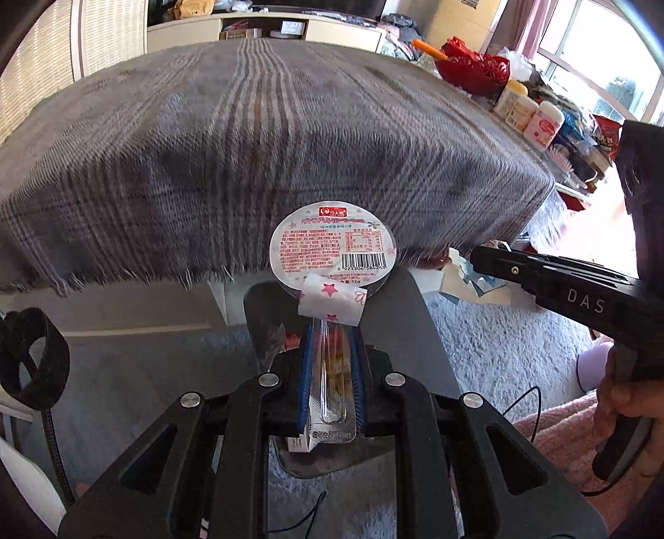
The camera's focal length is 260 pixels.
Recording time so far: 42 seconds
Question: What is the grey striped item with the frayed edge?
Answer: A fringed cloth or blanket

Question: How far from the camera would you say the surface at <226, 193> is? Round it.
Answer: 16 cm

Question: which of the surface at <129, 263> and the surface at <373, 228> does the camera see from farther away
Answer: the surface at <129, 263>

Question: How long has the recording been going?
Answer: It has been going for 42 seconds.

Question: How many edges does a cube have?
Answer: Twelve

Question: Is the star-printed paper scrap at pixel <332, 304> at less than 5.9 cm from the camera? Write 1 for yes and 0 for no.
Answer: 0

Question: How do the surface at <464, 205> and the round printed foil lid at pixel <333, 248> compare, which is closer to the camera?
Answer: the round printed foil lid at pixel <333, 248>

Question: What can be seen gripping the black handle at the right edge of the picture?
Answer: A person's hand

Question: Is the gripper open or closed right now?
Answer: Partly closed, holding something

